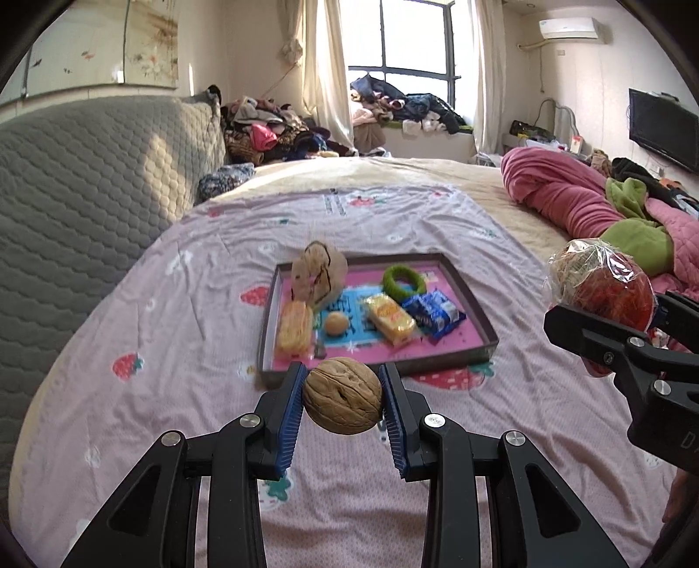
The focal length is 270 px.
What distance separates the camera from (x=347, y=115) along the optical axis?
2.056 m

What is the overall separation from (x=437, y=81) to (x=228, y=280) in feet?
11.925

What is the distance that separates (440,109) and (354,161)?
179.9 cm

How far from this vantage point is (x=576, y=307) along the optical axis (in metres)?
0.085

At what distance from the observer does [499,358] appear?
31.7 centimetres

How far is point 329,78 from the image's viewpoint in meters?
1.818

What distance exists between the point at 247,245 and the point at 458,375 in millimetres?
491

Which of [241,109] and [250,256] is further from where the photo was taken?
[241,109]

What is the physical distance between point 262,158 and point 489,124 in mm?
2364

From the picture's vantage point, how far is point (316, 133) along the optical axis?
1.790 meters

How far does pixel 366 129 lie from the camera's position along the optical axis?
2.231 meters

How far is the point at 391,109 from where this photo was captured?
2.250m

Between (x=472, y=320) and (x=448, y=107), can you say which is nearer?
(x=472, y=320)

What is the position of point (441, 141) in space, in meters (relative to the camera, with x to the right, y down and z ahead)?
(1.028, -1.694, 2.400)

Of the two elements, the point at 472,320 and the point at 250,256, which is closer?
the point at 472,320

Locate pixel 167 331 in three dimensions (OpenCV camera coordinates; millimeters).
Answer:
(-288, 52, 368)

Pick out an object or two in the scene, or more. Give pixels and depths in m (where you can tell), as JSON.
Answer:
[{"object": "beige pouch", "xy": [319, 273], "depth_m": 0.408}, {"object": "grey quilted headboard", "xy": [88, 184]}, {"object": "window", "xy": [413, 40]}, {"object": "brown walnut", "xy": [342, 394], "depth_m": 0.099}, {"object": "pink strawberry-print sheet", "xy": [175, 350], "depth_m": 0.339}, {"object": "pink floor", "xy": [468, 335], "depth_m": 0.350}]

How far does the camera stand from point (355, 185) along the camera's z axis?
94.0cm
